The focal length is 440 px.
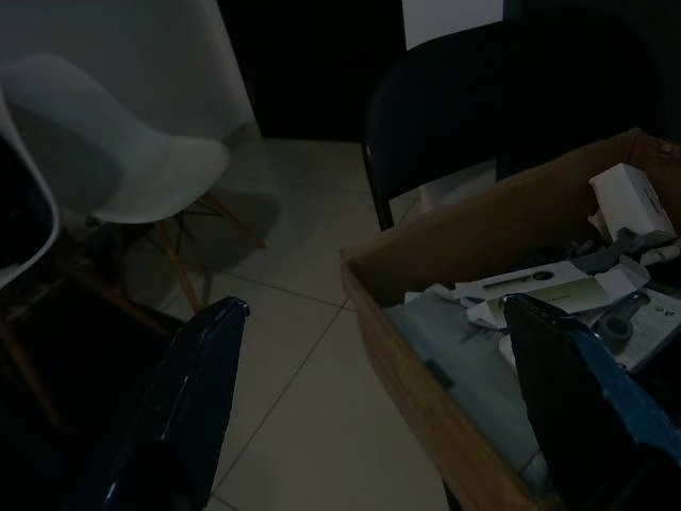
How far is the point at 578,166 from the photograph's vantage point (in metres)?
0.57

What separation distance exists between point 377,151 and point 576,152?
25.8cm

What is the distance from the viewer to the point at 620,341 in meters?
0.42

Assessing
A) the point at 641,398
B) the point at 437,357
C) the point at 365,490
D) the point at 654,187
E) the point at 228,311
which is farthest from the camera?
the point at 365,490

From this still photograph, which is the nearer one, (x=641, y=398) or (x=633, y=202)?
(x=641, y=398)

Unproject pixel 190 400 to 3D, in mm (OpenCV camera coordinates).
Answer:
(-26, 25, 72)

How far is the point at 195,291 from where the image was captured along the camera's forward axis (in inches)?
54.86

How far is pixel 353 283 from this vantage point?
0.47 meters

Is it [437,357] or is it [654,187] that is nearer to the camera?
[437,357]

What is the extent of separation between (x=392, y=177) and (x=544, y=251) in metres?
0.23

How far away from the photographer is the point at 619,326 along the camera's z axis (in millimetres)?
438

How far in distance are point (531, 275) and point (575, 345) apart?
0.48 meters

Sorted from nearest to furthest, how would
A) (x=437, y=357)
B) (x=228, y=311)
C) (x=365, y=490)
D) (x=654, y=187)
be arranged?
(x=228, y=311) → (x=437, y=357) → (x=654, y=187) → (x=365, y=490)

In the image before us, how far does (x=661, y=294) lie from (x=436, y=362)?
0.26m

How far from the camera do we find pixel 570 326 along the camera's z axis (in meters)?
0.09

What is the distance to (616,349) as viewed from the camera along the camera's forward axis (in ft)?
1.40

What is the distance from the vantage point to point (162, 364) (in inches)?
3.07

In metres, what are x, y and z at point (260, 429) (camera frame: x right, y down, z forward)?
(-0.193, 0.399, 0.982)

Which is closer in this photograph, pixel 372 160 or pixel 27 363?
pixel 372 160

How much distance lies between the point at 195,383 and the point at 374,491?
34.51 inches

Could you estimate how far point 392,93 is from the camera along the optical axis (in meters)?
0.58

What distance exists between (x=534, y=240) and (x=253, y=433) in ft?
2.42

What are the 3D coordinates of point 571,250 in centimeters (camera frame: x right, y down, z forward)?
(30.6, -0.4, 58.7)
